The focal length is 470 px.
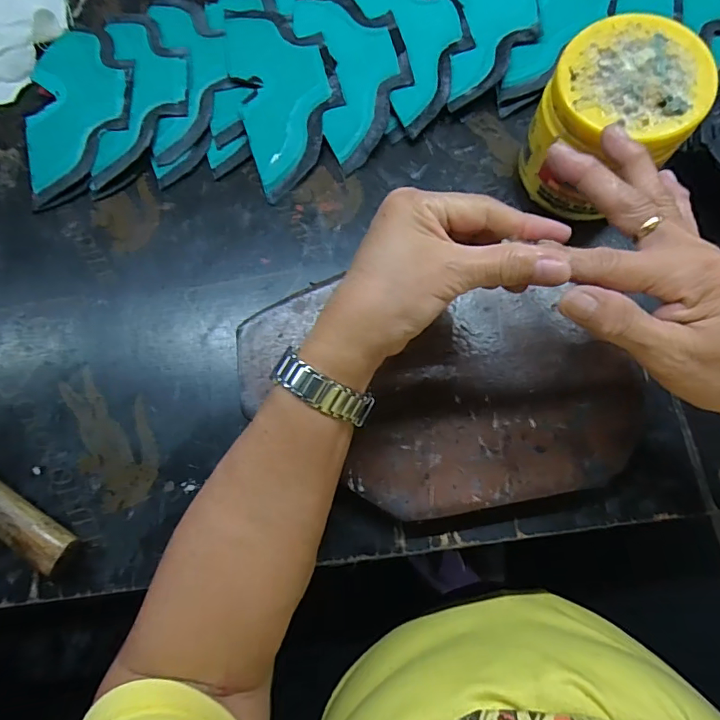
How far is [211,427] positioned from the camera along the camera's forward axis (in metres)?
0.327

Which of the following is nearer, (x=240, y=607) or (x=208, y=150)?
(x=240, y=607)

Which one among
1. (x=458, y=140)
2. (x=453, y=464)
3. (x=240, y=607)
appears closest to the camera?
(x=240, y=607)

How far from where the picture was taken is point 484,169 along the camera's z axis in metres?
0.389

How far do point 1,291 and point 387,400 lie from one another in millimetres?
304

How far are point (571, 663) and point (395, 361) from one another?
22.0 centimetres

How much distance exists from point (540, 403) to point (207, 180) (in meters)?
0.312

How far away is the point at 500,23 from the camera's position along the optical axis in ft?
1.315

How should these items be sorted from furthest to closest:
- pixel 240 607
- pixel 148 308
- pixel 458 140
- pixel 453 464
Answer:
pixel 458 140 → pixel 148 308 → pixel 453 464 → pixel 240 607

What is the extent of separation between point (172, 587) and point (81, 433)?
14.7 centimetres

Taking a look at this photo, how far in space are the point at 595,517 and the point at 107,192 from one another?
1.442 feet

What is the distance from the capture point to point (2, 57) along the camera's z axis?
0.408m

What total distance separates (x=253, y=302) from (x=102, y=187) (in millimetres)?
163

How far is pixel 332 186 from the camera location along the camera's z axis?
0.387 meters

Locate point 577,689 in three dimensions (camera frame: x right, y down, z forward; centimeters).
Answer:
(12.9, 19.6, 28.1)

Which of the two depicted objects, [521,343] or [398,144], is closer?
[521,343]

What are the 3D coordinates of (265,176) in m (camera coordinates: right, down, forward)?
(-0.076, -0.148, 0.381)

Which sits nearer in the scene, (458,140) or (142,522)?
(142,522)

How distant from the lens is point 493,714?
0.845 feet

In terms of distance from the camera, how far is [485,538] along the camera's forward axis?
30.6 centimetres

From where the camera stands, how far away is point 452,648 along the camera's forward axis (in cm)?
32.9

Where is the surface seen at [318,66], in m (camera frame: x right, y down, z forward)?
(-0.034, -0.244, 0.393)

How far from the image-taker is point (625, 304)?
0.727 ft
